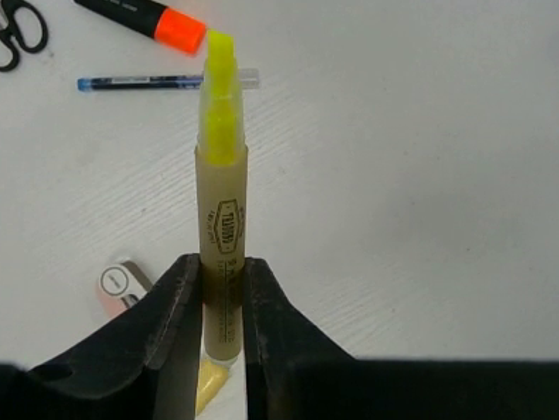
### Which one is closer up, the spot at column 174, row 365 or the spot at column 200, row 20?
the spot at column 174, row 365

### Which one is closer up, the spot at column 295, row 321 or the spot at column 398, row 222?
the spot at column 295, row 321

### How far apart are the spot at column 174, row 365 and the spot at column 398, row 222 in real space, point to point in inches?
around 14.2 in

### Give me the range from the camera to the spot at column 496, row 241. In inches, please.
around 17.0 in

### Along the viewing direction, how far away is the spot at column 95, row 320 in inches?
around 16.8 in

